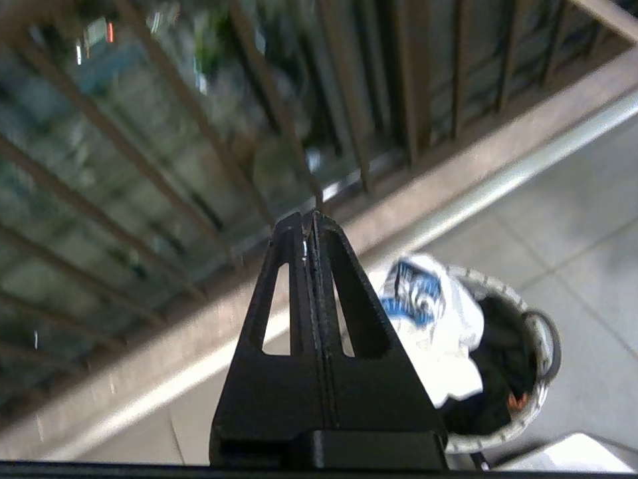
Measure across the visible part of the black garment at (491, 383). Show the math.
Actual size ≈ 26.6 cm
Endpoints: (474, 434), (517, 311)
Size in pixels = sqrt((517 - 474)^2 + (434 - 311)^2) = 130 px
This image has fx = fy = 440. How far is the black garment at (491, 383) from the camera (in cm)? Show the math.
Distance = focal length * actual size / size in pixels = 440 * 26.6 / 130 = 90.0 cm
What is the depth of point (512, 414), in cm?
86.2
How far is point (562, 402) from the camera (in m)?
1.113
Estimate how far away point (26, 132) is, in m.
0.666
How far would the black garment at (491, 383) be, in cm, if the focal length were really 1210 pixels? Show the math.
Distance = focal length * actual size / size in pixels = 1210 * 26.6 / 130 = 247.6 cm
